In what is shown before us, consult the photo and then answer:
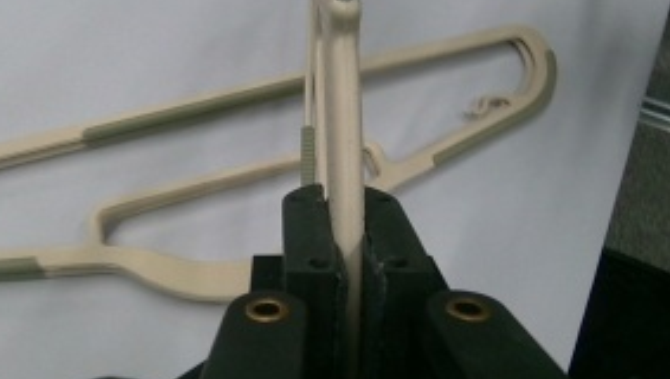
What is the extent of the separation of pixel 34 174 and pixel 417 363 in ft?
0.85

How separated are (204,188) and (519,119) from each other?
181 millimetres

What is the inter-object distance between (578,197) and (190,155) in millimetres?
206

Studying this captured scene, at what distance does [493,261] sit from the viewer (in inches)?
9.93

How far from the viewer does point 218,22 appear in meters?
0.35

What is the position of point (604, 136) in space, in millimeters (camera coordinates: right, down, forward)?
(150, -30, 303)

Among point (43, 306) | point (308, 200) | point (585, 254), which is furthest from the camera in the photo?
point (585, 254)

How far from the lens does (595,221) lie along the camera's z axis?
0.881 feet

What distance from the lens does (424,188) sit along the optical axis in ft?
0.90

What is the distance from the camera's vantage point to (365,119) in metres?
0.30

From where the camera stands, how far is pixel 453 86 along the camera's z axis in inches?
12.58

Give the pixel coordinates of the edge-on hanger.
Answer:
(339, 93)

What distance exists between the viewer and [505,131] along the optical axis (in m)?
0.30

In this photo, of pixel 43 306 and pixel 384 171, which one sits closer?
pixel 43 306

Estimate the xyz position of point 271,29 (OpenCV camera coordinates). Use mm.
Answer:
(-44, -108, 346)

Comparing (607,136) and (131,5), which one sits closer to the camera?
(607,136)

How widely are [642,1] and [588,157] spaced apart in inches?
6.16

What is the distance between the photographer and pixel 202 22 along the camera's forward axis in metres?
0.35
